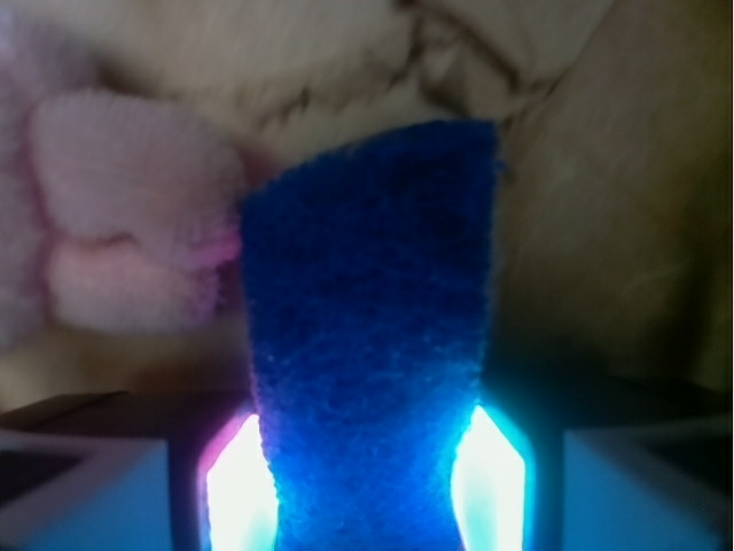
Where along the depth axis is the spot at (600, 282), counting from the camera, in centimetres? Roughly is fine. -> roughly 6 cm
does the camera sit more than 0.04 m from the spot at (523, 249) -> yes
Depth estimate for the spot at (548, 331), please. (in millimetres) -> roughly 63 mm
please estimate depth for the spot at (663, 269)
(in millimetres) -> roughly 59 mm
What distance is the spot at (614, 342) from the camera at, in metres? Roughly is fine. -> roughly 0.06 m
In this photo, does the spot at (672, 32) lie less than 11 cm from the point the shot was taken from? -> yes
